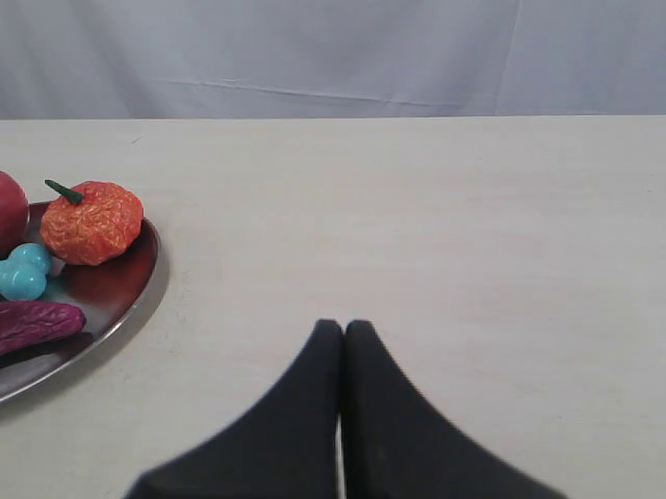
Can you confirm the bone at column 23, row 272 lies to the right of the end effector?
no
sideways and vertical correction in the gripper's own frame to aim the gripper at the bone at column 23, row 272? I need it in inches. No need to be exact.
left: 9, down: 4
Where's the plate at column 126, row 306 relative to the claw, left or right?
left
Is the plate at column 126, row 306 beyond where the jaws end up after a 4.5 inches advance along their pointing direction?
yes
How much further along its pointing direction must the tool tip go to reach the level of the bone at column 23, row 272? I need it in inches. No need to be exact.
10
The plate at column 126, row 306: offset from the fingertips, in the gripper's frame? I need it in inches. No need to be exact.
left: 6, down: 5, forward: 10
